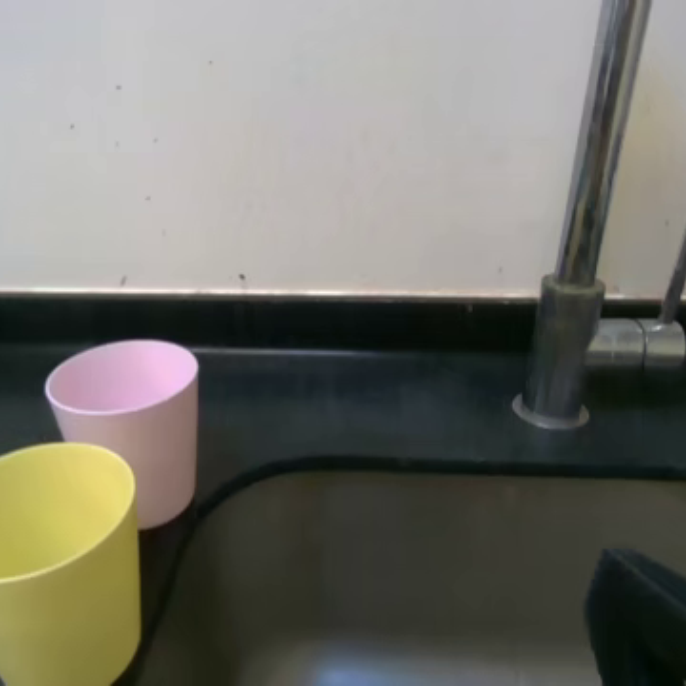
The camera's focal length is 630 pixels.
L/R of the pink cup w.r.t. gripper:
Left
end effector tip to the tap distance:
33 centimeters
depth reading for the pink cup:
29 centimeters
